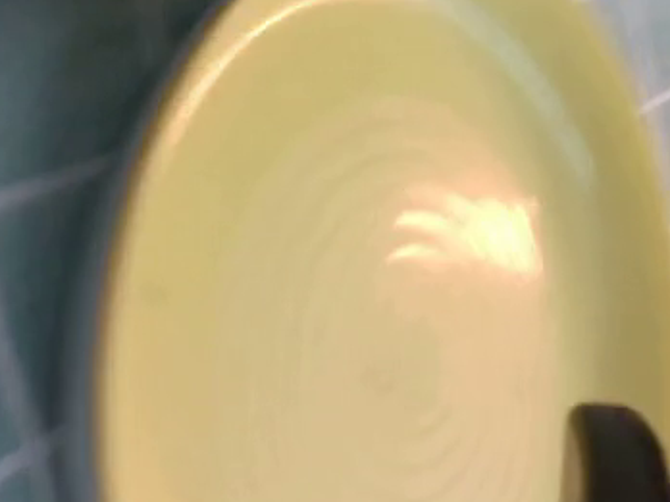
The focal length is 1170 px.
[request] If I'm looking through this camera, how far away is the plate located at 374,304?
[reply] 261 millimeters.
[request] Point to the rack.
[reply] No rack in view.
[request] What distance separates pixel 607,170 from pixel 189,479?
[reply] 151 millimeters.
